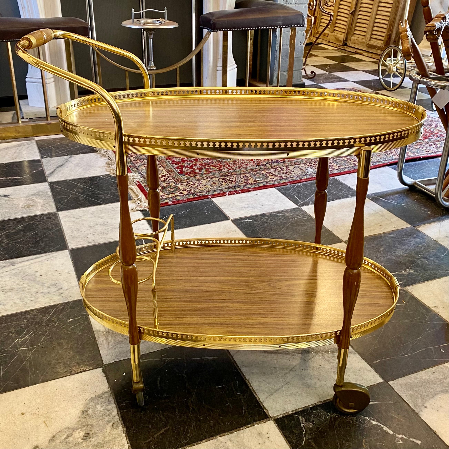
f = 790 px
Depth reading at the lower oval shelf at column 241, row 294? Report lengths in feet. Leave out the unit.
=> 5.6
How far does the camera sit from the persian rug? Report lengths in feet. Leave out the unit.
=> 9.3
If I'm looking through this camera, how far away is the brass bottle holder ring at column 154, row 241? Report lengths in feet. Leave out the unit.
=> 5.4
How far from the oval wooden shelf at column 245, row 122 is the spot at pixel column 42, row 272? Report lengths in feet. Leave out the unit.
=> 2.6
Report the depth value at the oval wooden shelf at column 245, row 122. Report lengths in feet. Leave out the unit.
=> 5.1
